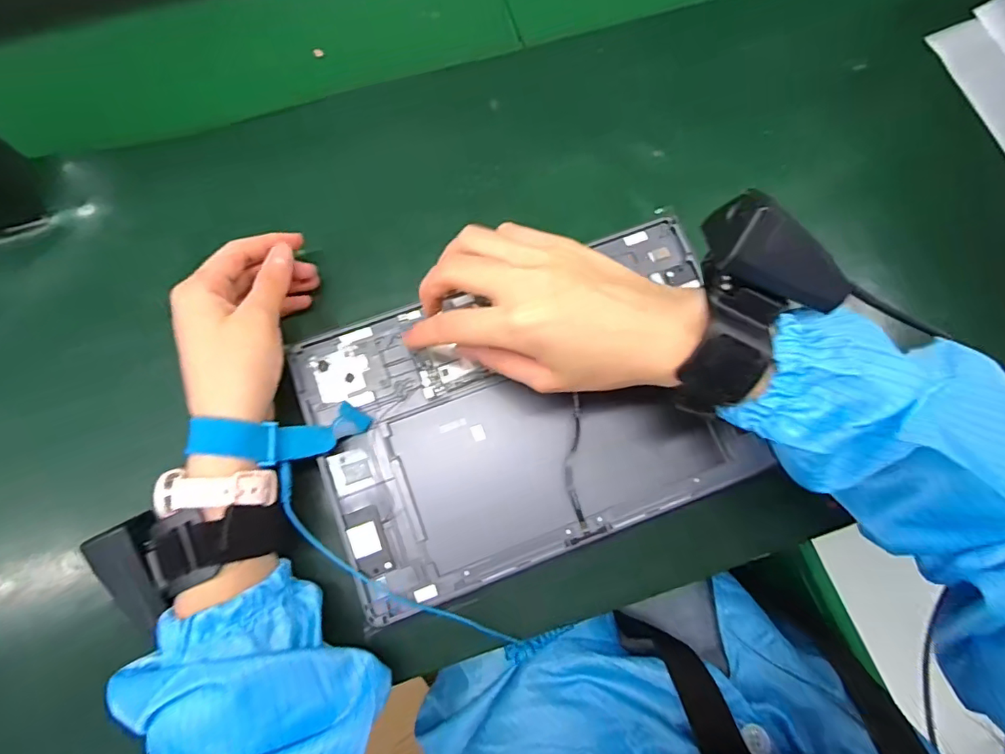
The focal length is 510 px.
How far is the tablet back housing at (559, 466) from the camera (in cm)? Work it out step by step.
Edges: (301, 417), (702, 277)
True size ≈ 25.3 cm
Size in the image = √((702 − 301)² + (417 − 277)²) = 425 px
Depth = focal length × true size / size in the image = 510 × 25.3 / 425 = 30.4 cm
